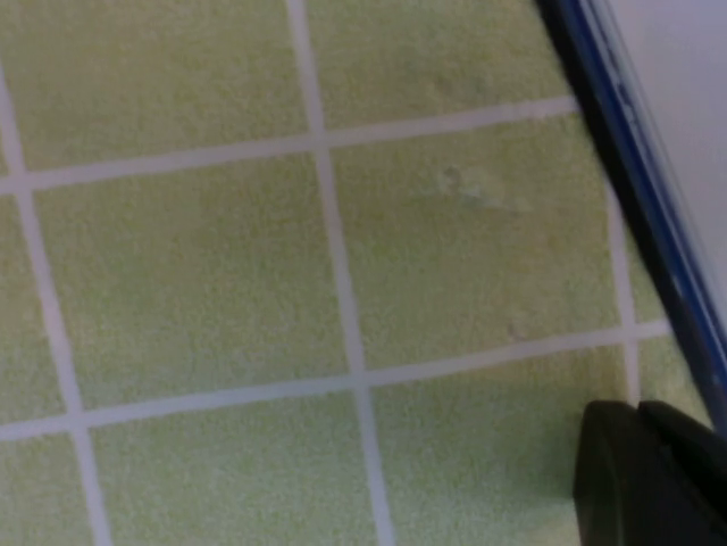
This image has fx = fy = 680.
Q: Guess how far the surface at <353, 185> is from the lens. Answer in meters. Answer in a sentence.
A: The camera sees the surface at <353, 185> at a depth of 0.120 m.
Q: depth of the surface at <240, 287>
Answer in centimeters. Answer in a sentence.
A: The estimated depth of the surface at <240, 287> from the camera is 12.0 cm.
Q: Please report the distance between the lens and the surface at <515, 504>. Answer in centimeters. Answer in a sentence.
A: The camera is separated from the surface at <515, 504> by 12.6 cm.
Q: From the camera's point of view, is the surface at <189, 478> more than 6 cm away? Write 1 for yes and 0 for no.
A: 1
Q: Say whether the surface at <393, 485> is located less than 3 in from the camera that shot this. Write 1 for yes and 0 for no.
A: 0
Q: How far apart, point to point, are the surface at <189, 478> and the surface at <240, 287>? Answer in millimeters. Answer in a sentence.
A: The surface at <189, 478> and the surface at <240, 287> are 35 mm apart.
